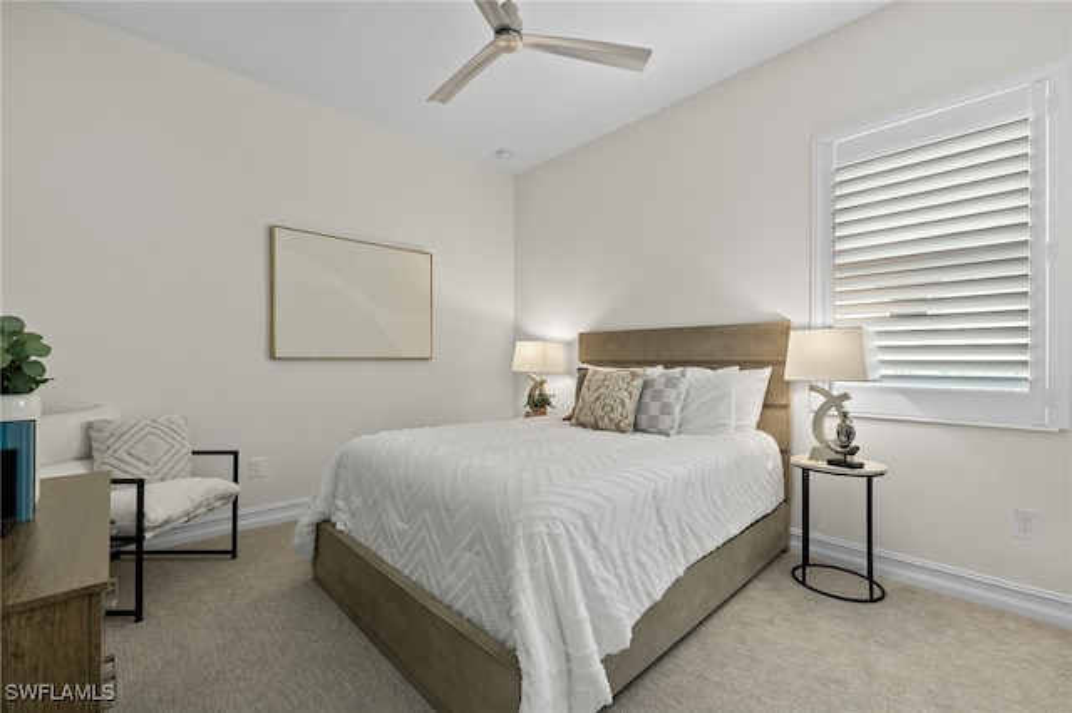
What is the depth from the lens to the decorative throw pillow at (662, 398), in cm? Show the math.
Edge pixels: (669, 369), (656, 434)
Actual size across the view: about 37.9 cm
Size in pixels = sqrt((669 - 656)^2 + (434 - 369)^2) = 66 px
Focal length: about 490 px
Depth = focal length * actual size / size in pixels = 490 * 37.9 / 66 = 281.4 cm
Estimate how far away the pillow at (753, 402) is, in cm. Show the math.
Edge pixels: (756, 368), (740, 430)
Actual size across the view: about 37.3 cm
Size in pixels = sqrt((756 - 740)^2 + (430 - 368)^2) = 64 px
Depth = focal length * actual size / size in pixels = 490 * 37.3 / 64 = 285.6 cm
